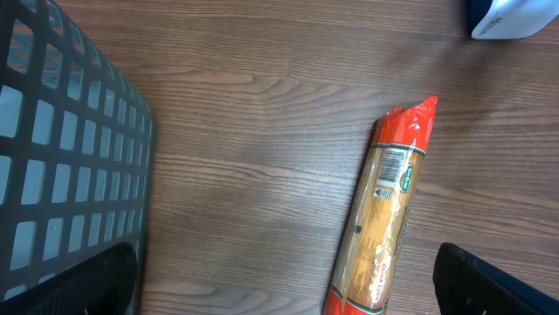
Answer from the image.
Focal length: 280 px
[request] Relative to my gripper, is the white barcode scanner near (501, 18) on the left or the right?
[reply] right
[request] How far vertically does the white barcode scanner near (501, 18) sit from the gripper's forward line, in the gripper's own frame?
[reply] up by 7.4 cm
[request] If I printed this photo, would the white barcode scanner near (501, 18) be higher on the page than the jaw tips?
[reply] yes
